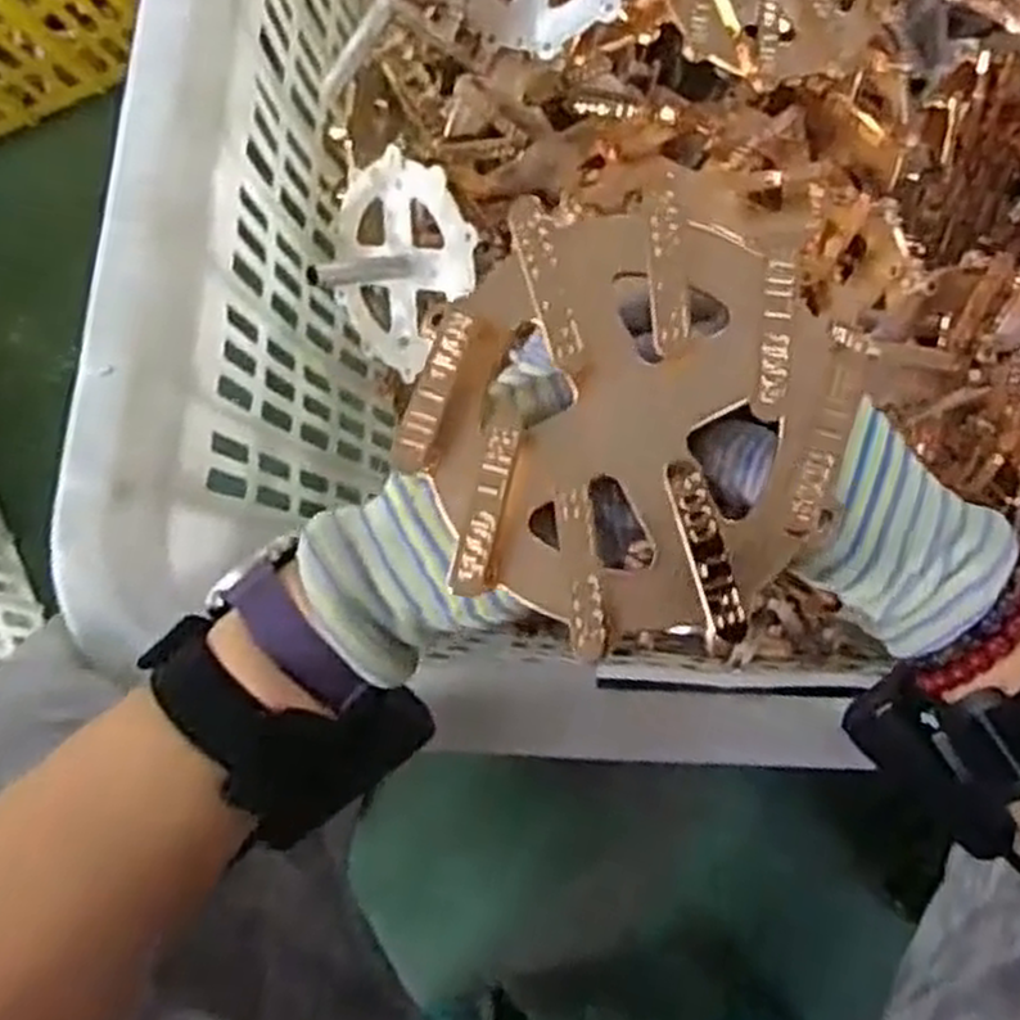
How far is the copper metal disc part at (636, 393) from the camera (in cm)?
31.8
